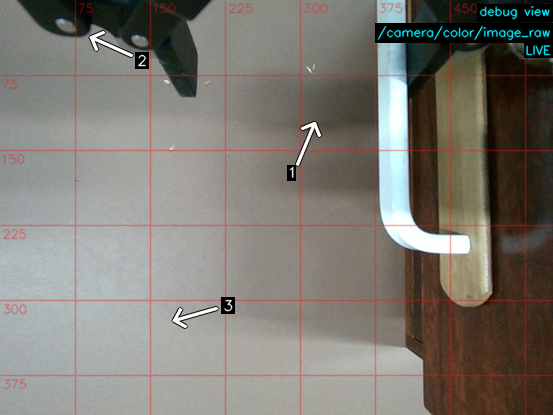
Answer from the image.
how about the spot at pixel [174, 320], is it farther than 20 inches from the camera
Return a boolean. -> false
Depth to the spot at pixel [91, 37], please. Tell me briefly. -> Looks like 10.5 inches.
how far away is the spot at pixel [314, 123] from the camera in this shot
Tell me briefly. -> About 11.2 inches.
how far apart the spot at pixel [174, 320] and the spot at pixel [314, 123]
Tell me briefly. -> About 7.7 inches, straight-line.
